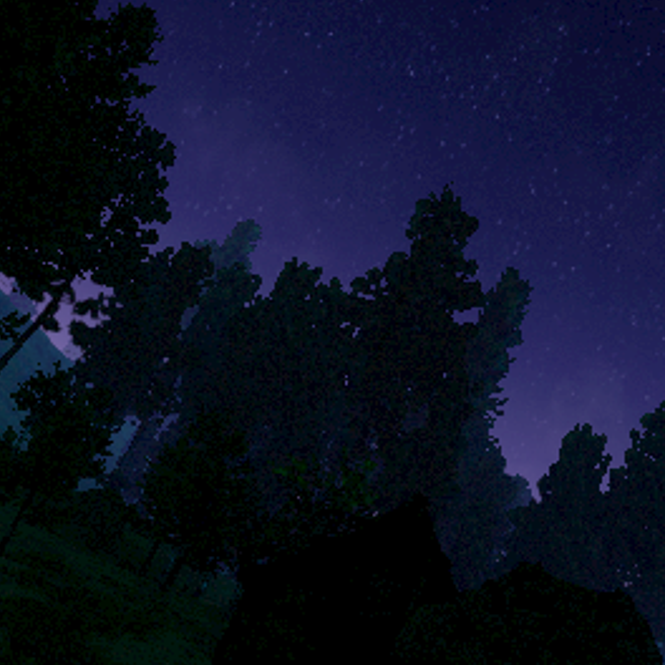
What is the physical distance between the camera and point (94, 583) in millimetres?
33704

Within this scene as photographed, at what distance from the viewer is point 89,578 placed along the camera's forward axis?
34467 millimetres

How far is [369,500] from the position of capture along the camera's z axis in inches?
2226

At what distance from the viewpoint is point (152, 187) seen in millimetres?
75624

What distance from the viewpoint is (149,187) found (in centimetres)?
7565

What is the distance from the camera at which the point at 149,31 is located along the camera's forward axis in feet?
212
